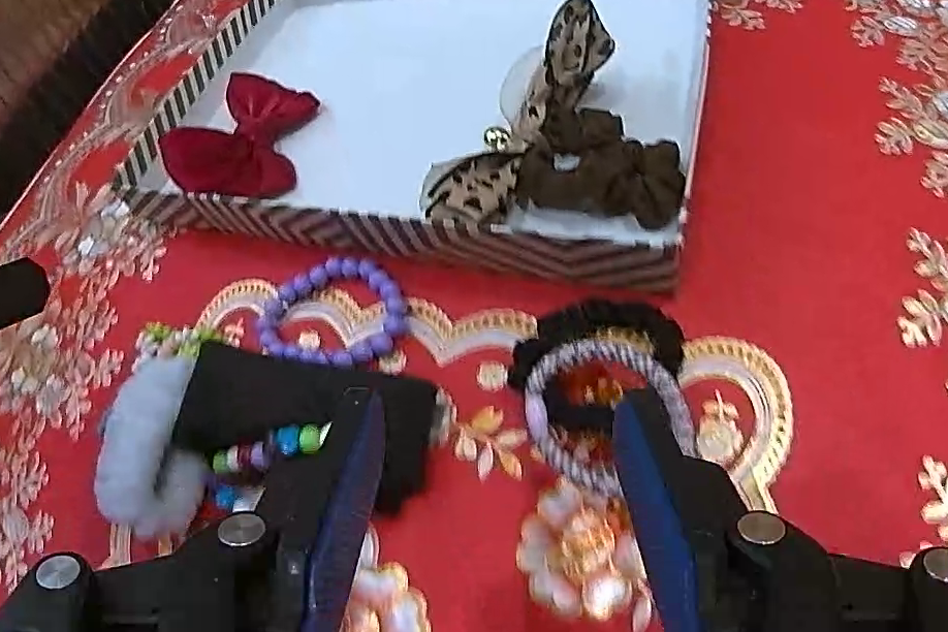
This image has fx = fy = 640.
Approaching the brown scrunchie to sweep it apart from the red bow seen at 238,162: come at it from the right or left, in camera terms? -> left
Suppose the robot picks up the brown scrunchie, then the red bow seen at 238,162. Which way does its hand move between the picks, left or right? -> left
